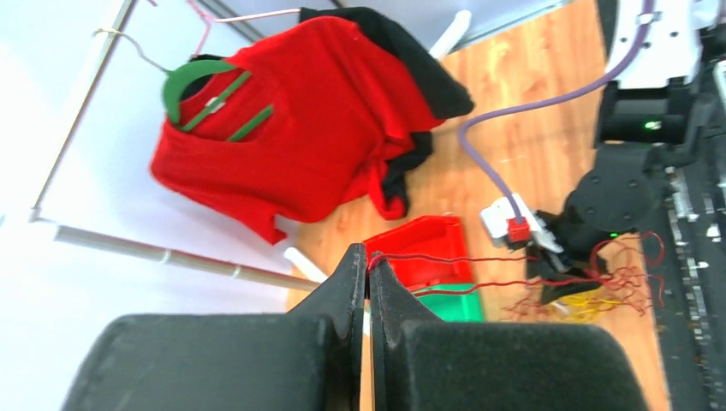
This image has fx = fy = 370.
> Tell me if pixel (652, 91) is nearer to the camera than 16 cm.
No
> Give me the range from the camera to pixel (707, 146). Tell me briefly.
It's 48.7 cm away.
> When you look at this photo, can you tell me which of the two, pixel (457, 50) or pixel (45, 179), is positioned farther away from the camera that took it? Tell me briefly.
Pixel (457, 50) is further away.
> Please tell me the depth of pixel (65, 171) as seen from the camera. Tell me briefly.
57.7 cm.
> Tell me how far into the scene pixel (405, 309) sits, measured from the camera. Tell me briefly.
It's roughly 8.4 cm from the lens.
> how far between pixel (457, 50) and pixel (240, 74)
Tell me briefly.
roughly 52.4 cm
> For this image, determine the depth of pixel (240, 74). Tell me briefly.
Looks like 48.5 cm.
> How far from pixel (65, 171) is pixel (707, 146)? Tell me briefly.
Roughly 93.6 cm.
